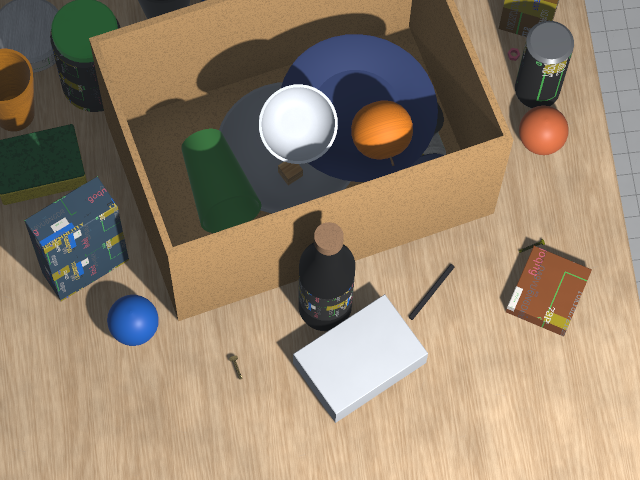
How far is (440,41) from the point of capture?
2328mm

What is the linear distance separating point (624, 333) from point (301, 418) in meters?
0.375

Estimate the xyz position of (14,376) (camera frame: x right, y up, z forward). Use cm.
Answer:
(-33.8, -15.1, 231.7)

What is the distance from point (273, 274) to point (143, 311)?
149 mm

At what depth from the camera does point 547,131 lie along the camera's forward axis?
2.367 metres

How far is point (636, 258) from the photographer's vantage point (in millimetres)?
3269

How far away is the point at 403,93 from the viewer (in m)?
2.308

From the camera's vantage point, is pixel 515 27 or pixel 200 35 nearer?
pixel 200 35

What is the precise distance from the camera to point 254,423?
2303 millimetres

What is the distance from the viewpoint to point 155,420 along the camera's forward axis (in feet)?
7.553

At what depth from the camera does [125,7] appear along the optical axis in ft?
8.106

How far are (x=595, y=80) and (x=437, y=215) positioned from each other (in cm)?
27.9

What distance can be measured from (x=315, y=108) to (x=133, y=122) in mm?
262

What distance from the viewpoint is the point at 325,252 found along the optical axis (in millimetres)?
2136

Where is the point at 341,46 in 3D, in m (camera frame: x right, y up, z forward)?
(0.024, 0.214, 2.313)

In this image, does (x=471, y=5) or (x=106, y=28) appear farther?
(x=471, y=5)

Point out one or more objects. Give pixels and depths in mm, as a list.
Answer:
- box [78,238]: 2213 mm
